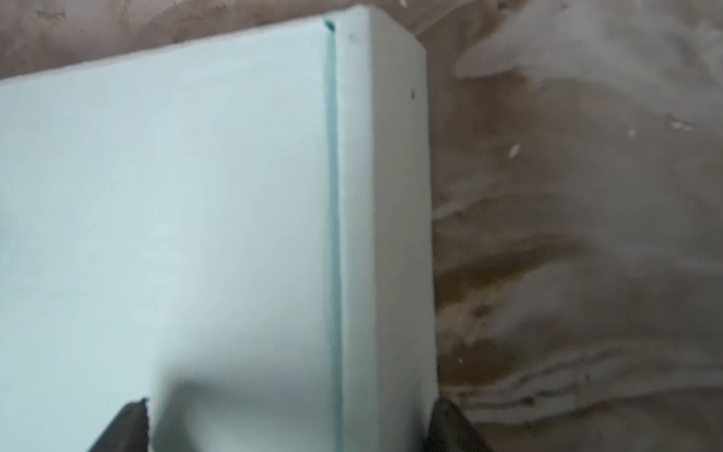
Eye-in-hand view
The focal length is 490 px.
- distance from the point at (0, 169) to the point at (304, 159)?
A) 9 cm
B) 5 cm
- A
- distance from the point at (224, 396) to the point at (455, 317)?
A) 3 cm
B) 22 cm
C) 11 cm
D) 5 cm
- D
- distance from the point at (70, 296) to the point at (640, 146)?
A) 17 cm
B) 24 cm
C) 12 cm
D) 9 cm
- C
